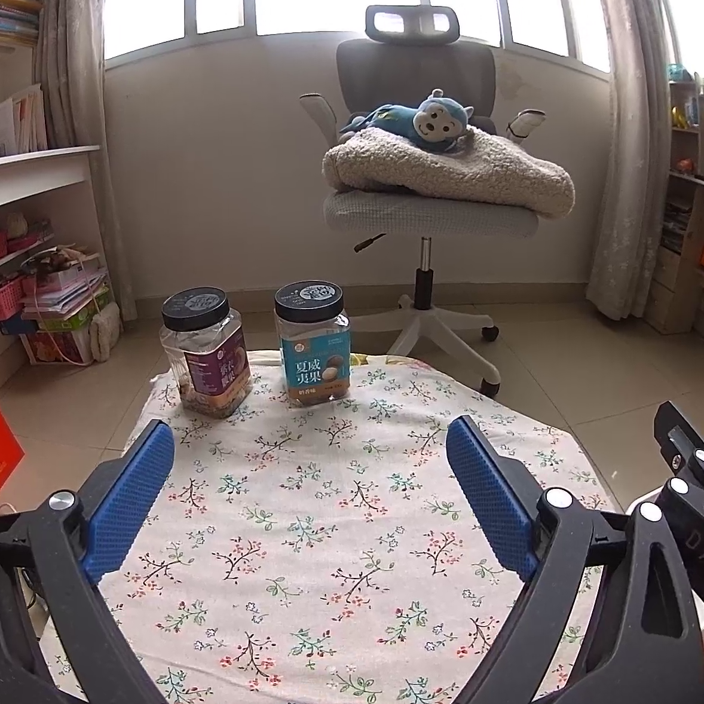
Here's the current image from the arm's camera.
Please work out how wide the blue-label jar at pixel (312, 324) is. 93 mm
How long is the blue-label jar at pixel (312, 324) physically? 174 mm
